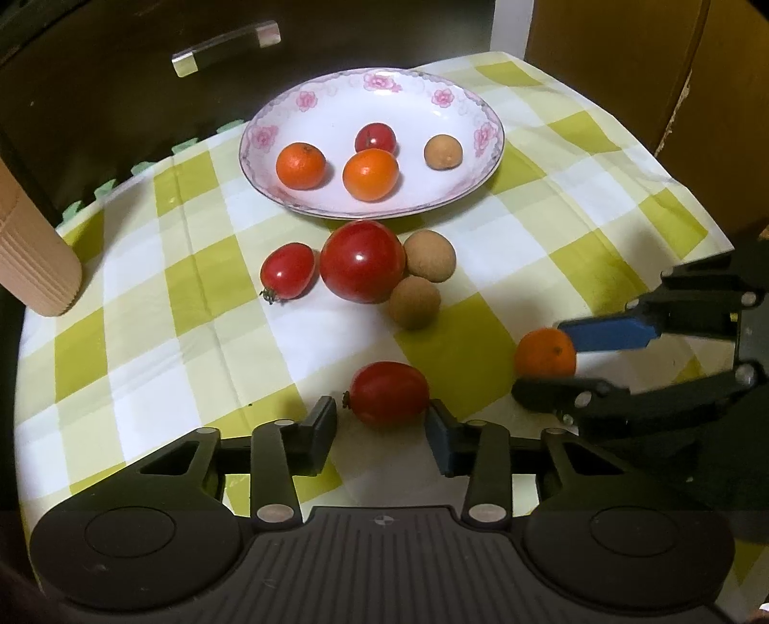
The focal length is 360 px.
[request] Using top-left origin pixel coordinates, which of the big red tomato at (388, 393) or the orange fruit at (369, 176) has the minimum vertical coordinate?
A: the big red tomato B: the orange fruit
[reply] B
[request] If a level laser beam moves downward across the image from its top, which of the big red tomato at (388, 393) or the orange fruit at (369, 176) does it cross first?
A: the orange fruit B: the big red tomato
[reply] A
